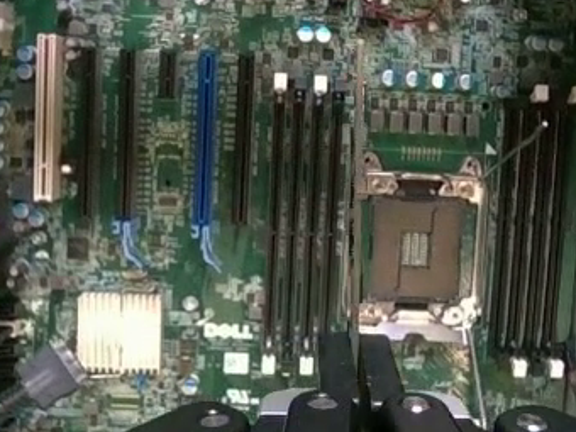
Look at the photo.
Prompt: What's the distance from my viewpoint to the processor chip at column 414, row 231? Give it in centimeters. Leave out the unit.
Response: 36.4

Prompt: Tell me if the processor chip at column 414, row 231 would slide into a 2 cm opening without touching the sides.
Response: No.

